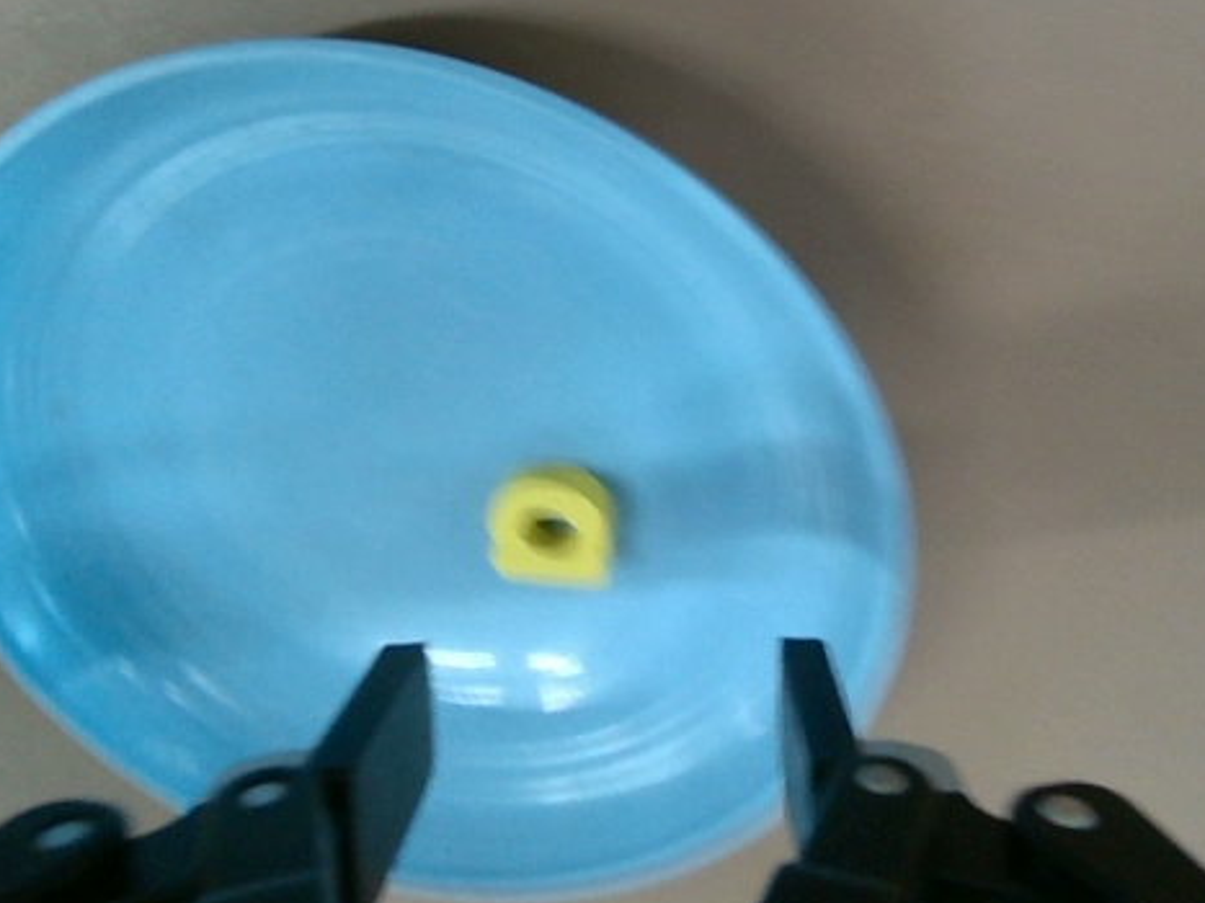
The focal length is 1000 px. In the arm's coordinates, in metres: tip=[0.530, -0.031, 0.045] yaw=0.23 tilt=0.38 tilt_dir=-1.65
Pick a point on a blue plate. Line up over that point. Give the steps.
Blue plate: at (251, 313)
Spot straight below the gripper: (646, 511)
Offset right in the picture ≈ -0.078 m
Offset up in the picture ≈ 0.042 m
Picture right, in the arm's axes = (cos(yaw), sin(yaw)) = (cos(0.23), sin(0.23)) = (0.974, 0.228)
Picture up, in the arm's axes = (-sin(yaw), cos(yaw)) = (-0.228, 0.974)
Move = offset right × picture right + offset up × picture up = -0.078 × (0.974, 0.228) + 0.042 × (-0.228, 0.974) = (-0.086, 0.023) m
Target = tip + move = (0.530, -0.031) + (-0.086, 0.023) = (0.444, -0.008) m
Distance to move = √((-0.086)² + 0.023²) = 0.089 m
Lined up before the move (within 0.02 m)? 0.089 ≥ 0.02, so no
